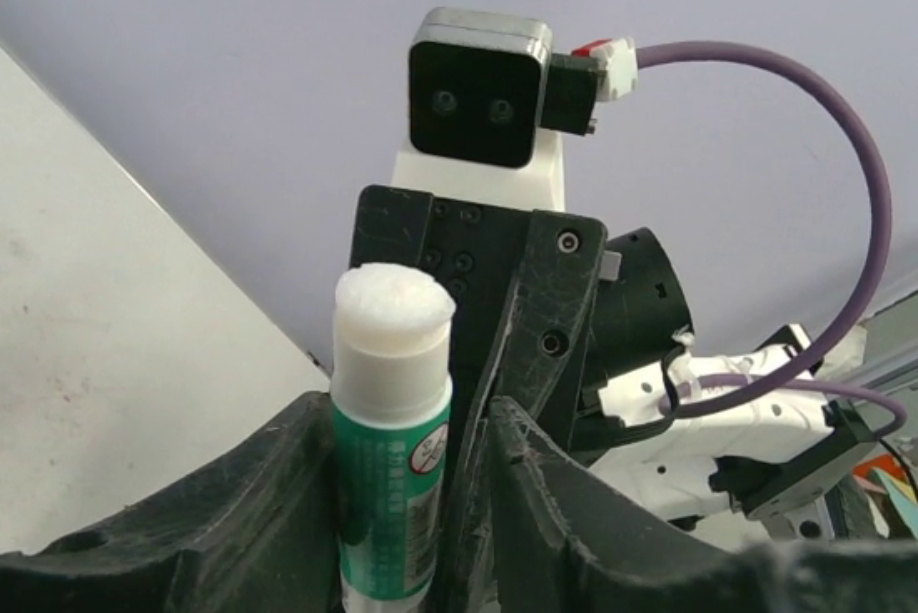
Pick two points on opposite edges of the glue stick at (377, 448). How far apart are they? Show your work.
Physical span ~ 1.9 cm
Edges: (336, 447), (443, 451)
Span in the image = sqrt((443 - 336)**2 + (451 - 447)**2) = 107 px
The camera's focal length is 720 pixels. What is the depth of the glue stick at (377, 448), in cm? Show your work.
Distance from the camera = focal length * physical span / span in the image = 720 * 1.9 / 107 = 12.8 cm
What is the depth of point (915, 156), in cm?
75.1
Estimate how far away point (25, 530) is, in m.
0.44
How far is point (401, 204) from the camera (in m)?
0.22
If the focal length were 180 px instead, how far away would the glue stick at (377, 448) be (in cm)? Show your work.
Distance from the camera = focal length * physical span / span in the image = 180 * 1.9 / 107 = 3.2 cm
